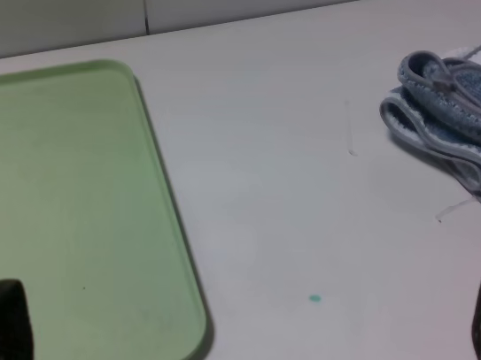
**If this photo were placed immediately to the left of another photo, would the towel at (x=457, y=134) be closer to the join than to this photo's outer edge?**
Yes.

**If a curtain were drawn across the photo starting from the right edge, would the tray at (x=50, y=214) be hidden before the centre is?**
No.

